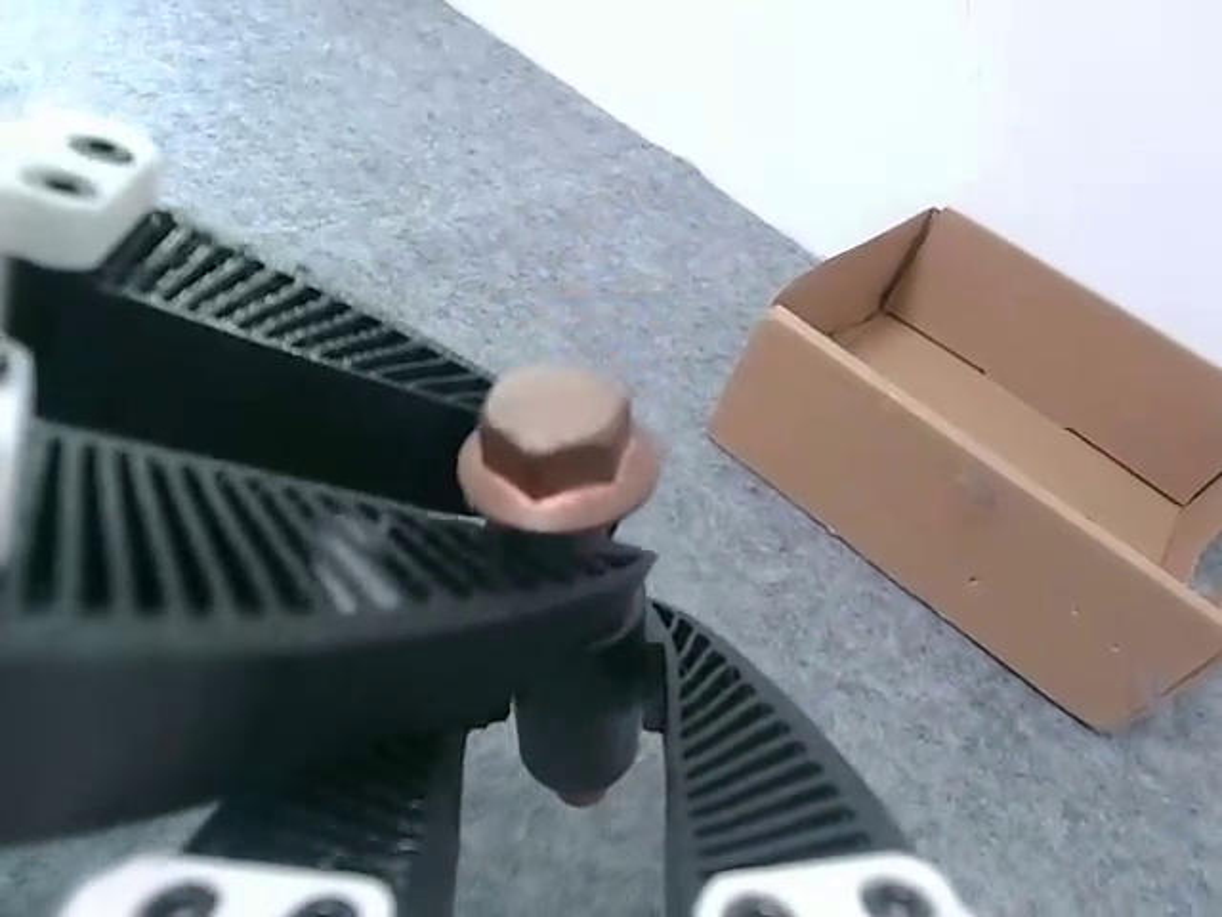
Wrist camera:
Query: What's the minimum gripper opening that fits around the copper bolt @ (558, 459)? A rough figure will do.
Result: 0.02 m, roughly.
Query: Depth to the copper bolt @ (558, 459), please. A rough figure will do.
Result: Estimated at 0.08 m.
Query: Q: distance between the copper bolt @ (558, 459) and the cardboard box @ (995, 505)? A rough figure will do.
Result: Just about 0.25 m.
